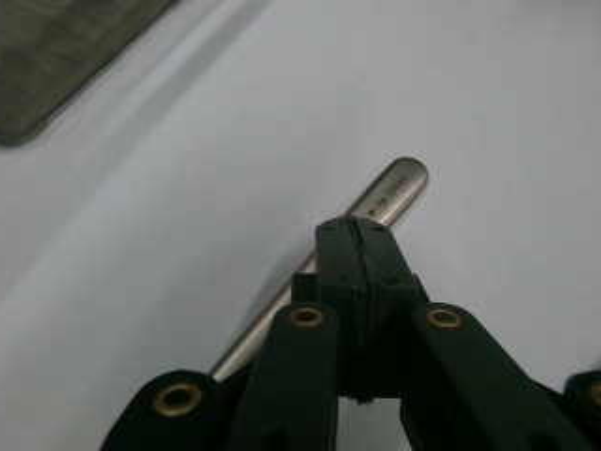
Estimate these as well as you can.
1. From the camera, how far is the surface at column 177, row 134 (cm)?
About 13.9 cm.
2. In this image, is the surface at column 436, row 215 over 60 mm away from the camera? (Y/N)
Y.
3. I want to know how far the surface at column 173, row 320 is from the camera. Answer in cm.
The depth is 11.0 cm.
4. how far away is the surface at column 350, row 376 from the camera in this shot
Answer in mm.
Depth: 74 mm.
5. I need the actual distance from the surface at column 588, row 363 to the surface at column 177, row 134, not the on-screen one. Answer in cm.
roughly 13.9 cm
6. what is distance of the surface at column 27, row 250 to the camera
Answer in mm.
About 119 mm from the camera.
